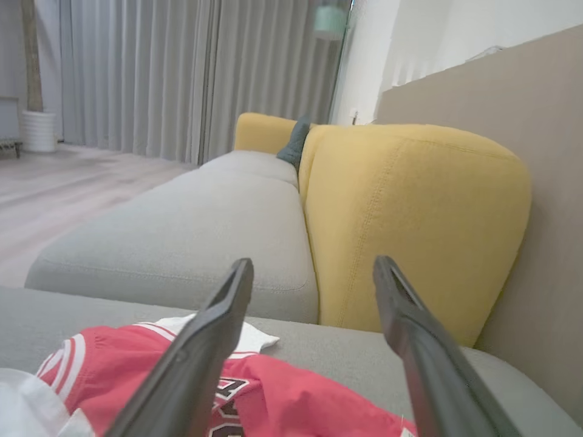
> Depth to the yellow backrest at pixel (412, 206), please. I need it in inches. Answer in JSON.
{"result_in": 18.2}
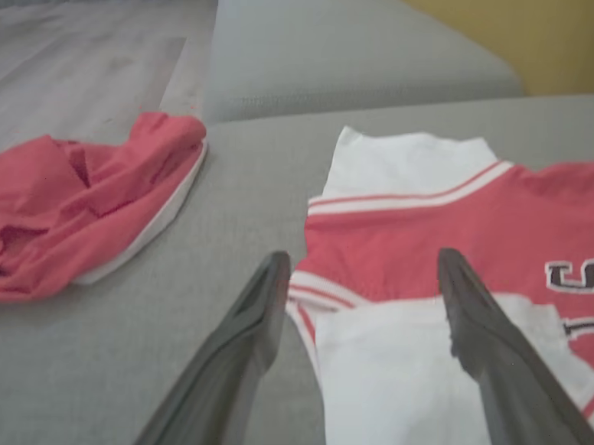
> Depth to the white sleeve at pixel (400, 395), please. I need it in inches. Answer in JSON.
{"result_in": 6.0}
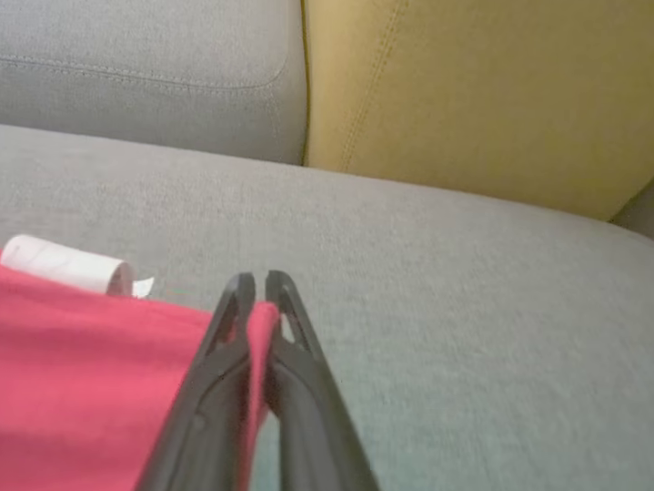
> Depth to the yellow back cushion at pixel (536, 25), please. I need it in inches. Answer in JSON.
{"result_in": 12.6}
